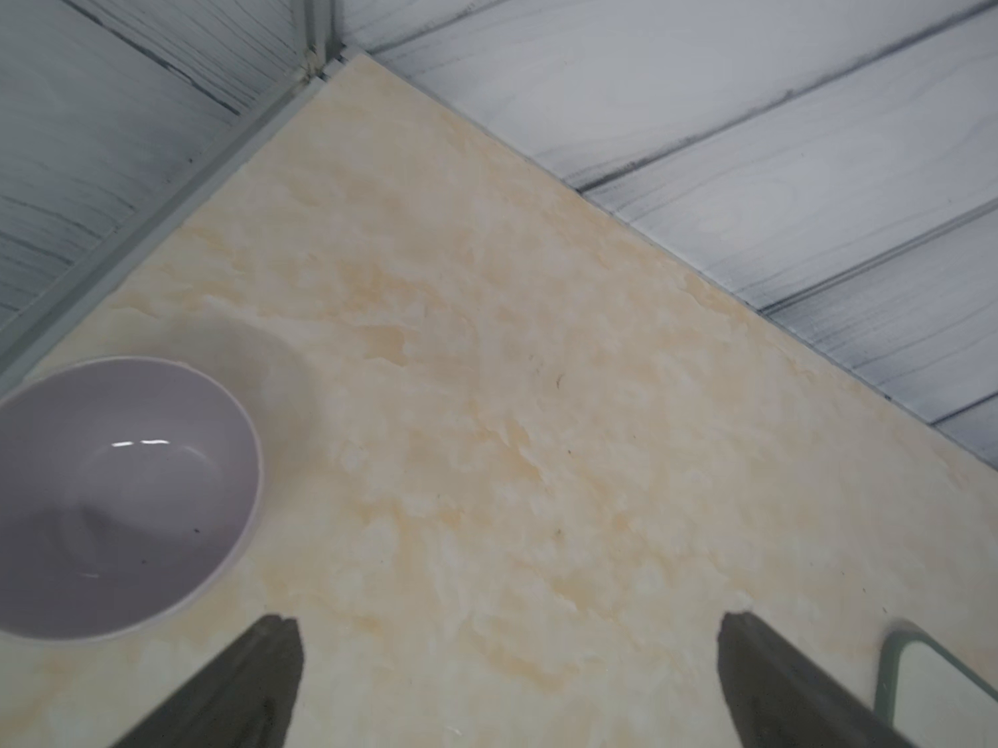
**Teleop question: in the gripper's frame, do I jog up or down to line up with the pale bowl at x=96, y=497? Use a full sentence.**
In the tool frame, the vertical direction toward the pale bowl at x=96, y=497 is down.

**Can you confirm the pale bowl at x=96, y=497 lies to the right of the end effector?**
Nope.

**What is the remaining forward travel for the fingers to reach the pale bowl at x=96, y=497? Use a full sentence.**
The fingertips would come level with the pale bowl at x=96, y=497 after a forward move of 0.11 m.

